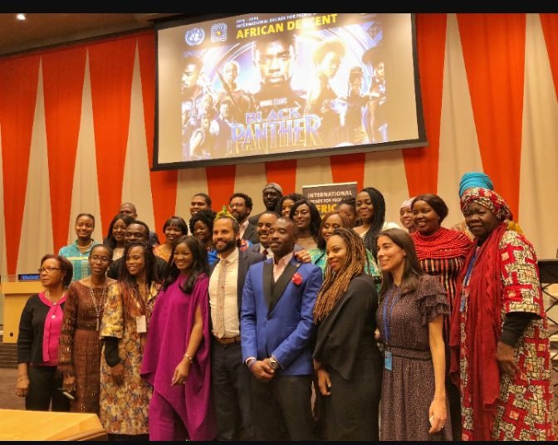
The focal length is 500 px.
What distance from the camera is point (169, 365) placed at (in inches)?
120

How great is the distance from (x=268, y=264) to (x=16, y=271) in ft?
25.2

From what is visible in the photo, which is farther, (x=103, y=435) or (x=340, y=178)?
(x=340, y=178)

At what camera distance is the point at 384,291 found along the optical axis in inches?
102

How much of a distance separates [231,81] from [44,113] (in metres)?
3.91

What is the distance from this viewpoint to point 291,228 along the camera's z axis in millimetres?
2914

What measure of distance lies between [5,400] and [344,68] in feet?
18.2

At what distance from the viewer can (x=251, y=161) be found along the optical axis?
7195 millimetres

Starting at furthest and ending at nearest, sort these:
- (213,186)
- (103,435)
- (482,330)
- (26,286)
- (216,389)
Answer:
(213,186) → (26,286) → (216,389) → (482,330) → (103,435)

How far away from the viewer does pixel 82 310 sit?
3.35 metres

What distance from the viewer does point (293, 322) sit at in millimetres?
2713

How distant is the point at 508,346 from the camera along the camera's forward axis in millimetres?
2225

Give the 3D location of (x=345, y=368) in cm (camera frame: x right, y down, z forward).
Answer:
(33, 72, 247)

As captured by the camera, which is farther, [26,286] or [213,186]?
[213,186]

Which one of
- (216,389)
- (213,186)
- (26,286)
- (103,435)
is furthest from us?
(213,186)

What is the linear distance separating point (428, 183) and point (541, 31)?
2.35m

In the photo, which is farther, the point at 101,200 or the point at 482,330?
the point at 101,200

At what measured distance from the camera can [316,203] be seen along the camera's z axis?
5086 millimetres

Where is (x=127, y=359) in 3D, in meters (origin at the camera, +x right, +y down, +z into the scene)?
(-0.97, 0.88, 3.21)

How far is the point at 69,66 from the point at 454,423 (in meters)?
8.75

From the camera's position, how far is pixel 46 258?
12.2 feet

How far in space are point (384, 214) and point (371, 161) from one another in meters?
3.31

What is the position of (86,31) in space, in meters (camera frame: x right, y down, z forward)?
(-3.40, -3.38, 8.84)
